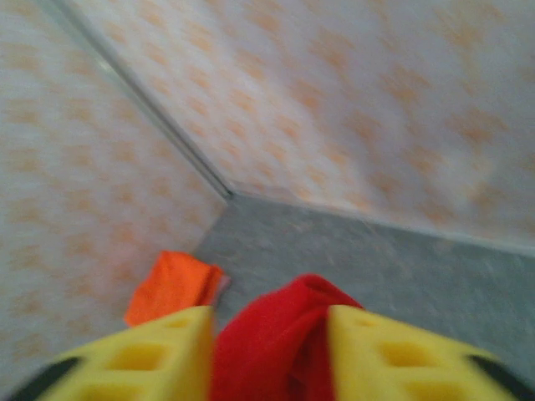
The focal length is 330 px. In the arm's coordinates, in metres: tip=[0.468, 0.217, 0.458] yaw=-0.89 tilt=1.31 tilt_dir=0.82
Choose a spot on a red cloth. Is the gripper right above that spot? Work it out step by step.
Red cloth: pixel (272, 355)
Where the gripper would land: (289, 335)
Gap right in the picture ≈ -0.005 m
Gap up in the picture ≈ -0.005 m
Picture right, in the arm's axes = (cos(yaw), sin(yaw)) = (cos(-0.89), sin(-0.89)) = (0.629, -0.777)
Picture up, in the arm's axes = (-sin(yaw), cos(yaw)) = (0.777, 0.629)
Move = gap right × picture right + gap up × picture up = -0.005 × (0.629, -0.777) + (-0.005) × (0.777, 0.629) = (-0.007, 0.001) m
New position = tip + move = (0.468, 0.217) + (-0.007, 0.001) = (0.461, 0.218) m
Length of the move = √((-0.007)² + 0.001²) = 0.007 m
Lined up (within 0.02 m)? 0.007 < 0.02, so yes
